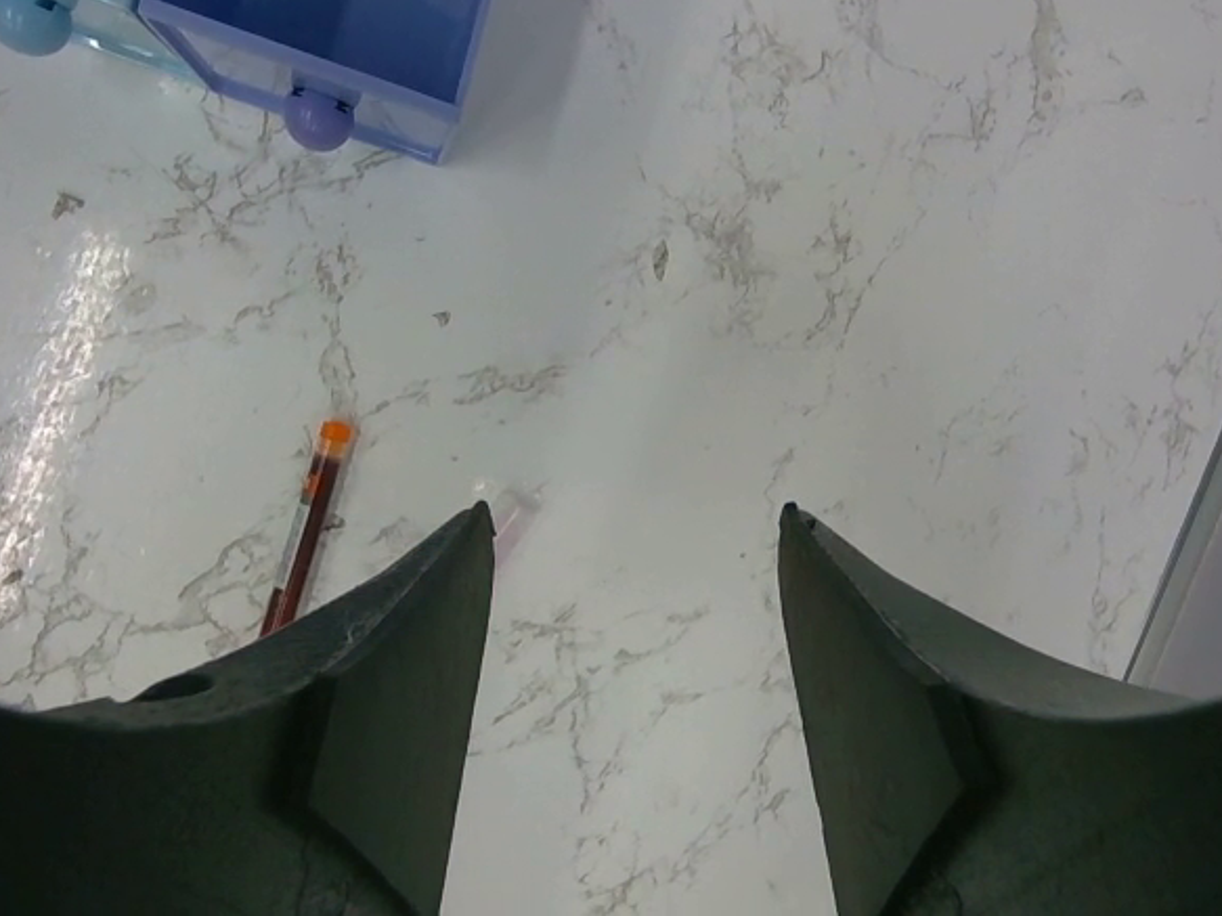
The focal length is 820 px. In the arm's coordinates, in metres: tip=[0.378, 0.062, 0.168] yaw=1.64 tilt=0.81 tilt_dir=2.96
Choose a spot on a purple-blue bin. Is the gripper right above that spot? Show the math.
Purple-blue bin: pixel (338, 19)
Where the gripper would land: (530, 435)
Gap right in the image ≈ -0.061 m
Gap up in the image ≈ 0.139 m
Image right, in the arm's axes = (cos(yaw), sin(yaw)) = (cos(1.64), sin(1.64)) = (-0.069, 0.998)
Image up, in the arm's axes = (-sin(yaw), cos(yaw)) = (-0.998, -0.069)
Move = gap right * image right + gap up * image up = -0.061 * (-0.069, 0.998) + 0.139 * (-0.998, -0.069) = (-0.135, -0.070) m
New position = tip + move = (0.378, 0.062) + (-0.135, -0.070) = (0.243, -0.008) m
Distance to move = sqrt((-0.135)^2 + (-0.070)^2) = 0.152 m
Lined up (within 0.02 m)? 0.152 >= 0.02, so no
